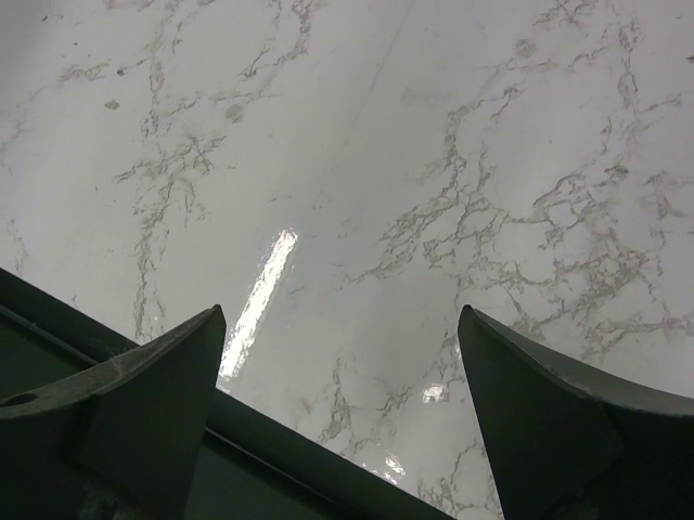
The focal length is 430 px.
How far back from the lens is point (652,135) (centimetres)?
25
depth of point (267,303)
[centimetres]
27
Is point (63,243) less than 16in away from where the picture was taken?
Yes.
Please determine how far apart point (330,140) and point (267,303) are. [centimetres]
11
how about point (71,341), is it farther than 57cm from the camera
No.
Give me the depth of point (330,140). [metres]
0.28
